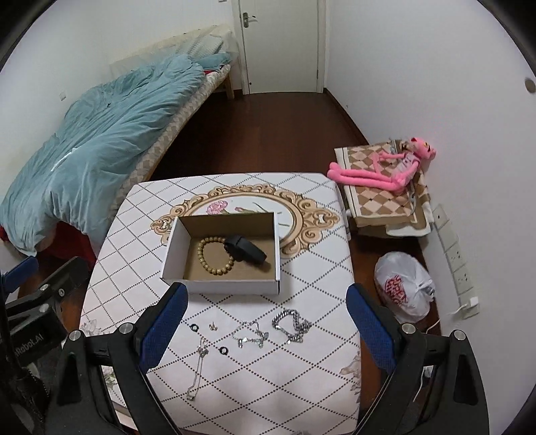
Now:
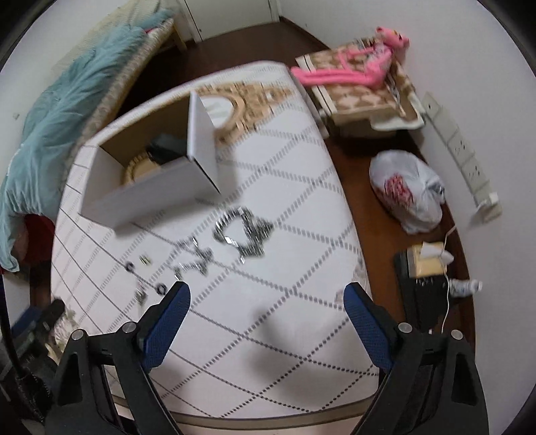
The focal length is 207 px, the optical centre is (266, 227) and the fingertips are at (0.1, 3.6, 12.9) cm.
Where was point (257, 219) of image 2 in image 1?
[303, 320]
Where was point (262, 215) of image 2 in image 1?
[306, 318]
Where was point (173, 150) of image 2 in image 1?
[252, 256]
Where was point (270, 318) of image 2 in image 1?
[299, 379]
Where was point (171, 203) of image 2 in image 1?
[241, 293]
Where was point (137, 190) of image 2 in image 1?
[220, 283]
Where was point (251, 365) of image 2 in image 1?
[279, 406]
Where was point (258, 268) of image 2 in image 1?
[297, 349]
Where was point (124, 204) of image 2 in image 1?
[203, 286]
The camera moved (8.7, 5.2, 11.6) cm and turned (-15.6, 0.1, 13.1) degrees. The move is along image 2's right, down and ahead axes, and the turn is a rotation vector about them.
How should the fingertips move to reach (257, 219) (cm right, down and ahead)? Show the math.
In image 1: (303, 320)
Lens distortion: too large to triangulate
Estimated depth ≈ 21.3 cm
Right of the camera = (x − centre x) × depth ÷ focal length = (257 − 266) × 21.3 ÷ 207 = -0.9 cm
Down from the camera = (y − centre y) × depth ÷ focal length = (219 − 227) × 21.3 ÷ 207 = -0.8 cm
Offset = (right, down, depth) − fingertips = (-0.9, -0.8, 21.3) − (0.1, 3.6, 12.9) = (-1.0, -4.4, 8.4) cm
If I closed now, would that point be between the fingertips? no
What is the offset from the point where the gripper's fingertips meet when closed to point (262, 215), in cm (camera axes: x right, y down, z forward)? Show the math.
In image 1: (306, 318)
Lens distortion: too large to triangulate
Estimated depth ≈ 21.4 cm
Right of the camera = (x − centre x) × depth ÷ focal length = (262 − 266) × 21.4 ÷ 207 = -0.4 cm
Down from the camera = (y − centre y) × depth ÷ focal length = (215 − 227) × 21.4 ÷ 207 = -1.2 cm
Offset = (right, down, depth) − fingertips = (-0.4, -1.2, 21.4) − (0.1, 3.6, 12.9) = (-0.5, -4.8, 8.5) cm
If I closed now, would that point be between the fingertips? no
